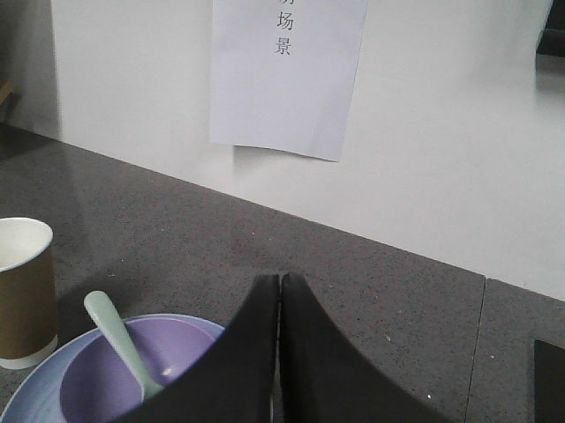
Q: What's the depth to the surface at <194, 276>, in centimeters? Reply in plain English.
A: The surface at <194, 276> has a depth from the camera of 56.8 cm.
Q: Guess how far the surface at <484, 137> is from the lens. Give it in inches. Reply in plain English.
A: The distance from the camera to the surface at <484, 137> is 21.6 in.
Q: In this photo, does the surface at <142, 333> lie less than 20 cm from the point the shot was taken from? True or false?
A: False
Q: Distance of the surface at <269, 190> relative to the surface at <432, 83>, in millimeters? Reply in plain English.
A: The direct distance between the surface at <432, 83> and the surface at <269, 190> works out to 304 mm.
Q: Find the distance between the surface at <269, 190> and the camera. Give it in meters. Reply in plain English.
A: In this image, the depth of the surface at <269, 190> is roughly 0.730 m.
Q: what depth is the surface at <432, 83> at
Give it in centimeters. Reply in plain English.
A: Measured from the camera, the surface at <432, 83> is 55.3 cm away.
